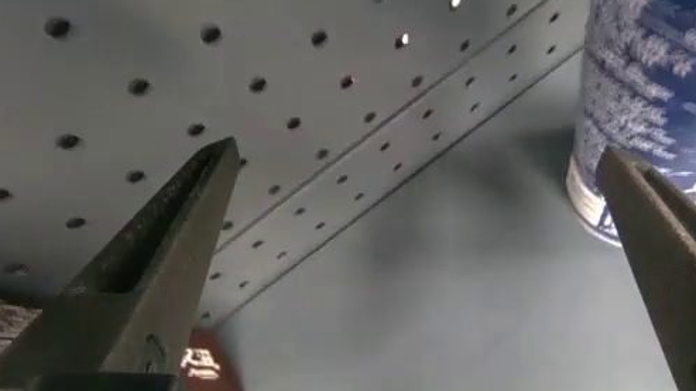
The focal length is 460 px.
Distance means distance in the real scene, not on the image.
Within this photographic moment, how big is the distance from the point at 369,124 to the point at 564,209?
0.339ft

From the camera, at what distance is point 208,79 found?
145 mm

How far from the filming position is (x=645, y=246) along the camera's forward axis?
0.319 ft

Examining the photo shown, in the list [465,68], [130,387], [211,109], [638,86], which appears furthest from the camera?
[465,68]

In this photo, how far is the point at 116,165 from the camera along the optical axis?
15.4 cm

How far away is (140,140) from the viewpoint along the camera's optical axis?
0.151 m

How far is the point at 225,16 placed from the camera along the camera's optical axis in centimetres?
13.2

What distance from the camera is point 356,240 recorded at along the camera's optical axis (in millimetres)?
251

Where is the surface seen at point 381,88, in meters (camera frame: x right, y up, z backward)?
(0.014, 0.044, -0.189)

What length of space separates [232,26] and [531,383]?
183 mm

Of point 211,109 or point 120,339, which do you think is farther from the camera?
point 211,109

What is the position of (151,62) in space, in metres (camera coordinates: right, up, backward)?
(-0.054, 0.037, -0.133)

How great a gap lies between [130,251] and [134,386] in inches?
1.17

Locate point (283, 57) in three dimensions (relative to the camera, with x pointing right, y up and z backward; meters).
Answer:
(-0.021, 0.045, -0.152)

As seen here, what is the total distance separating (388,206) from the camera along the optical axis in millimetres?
252

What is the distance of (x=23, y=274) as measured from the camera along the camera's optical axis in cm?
16.7

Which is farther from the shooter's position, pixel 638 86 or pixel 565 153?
pixel 565 153

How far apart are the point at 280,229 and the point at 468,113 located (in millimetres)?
111

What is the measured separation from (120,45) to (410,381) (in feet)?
0.586

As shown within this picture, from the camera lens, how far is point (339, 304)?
24.2 cm

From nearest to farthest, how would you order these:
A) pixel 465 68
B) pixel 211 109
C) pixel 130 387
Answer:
pixel 130 387, pixel 211 109, pixel 465 68

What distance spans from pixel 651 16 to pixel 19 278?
209mm

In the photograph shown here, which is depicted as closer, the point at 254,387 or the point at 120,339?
the point at 120,339
